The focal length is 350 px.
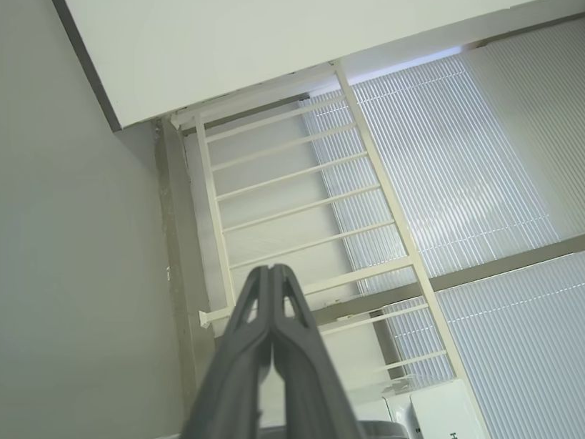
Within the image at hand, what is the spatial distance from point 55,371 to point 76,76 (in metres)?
0.944

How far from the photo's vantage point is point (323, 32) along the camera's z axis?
1.212 meters

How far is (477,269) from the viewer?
1674 mm

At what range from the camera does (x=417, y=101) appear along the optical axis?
187.4cm

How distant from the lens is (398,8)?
1.198 m

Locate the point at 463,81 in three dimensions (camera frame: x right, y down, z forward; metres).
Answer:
(0.921, -0.743, 1.882)

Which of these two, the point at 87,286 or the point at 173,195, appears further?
the point at 173,195

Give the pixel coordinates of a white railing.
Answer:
(288,178)

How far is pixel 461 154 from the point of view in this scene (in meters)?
1.805

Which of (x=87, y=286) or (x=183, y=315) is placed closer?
(x=87, y=286)

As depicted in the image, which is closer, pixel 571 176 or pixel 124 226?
pixel 124 226

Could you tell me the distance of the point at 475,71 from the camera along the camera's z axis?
6.196 feet

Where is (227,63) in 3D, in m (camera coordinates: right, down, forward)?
(-0.235, -0.561, 1.230)

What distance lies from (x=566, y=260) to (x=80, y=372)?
6.575 feet

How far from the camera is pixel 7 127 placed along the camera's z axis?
0.790 metres

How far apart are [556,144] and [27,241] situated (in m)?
2.256

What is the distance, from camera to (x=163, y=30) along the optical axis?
1.159 meters

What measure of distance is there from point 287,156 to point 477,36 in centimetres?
122.7
